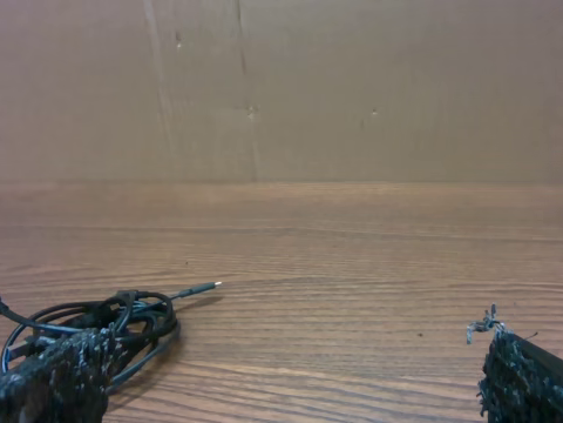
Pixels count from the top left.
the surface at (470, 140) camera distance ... 549 mm.
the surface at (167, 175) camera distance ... 680 mm.
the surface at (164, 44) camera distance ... 579 mm.
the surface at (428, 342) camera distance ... 310 mm.
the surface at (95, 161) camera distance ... 696 mm.
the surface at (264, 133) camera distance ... 610 mm.
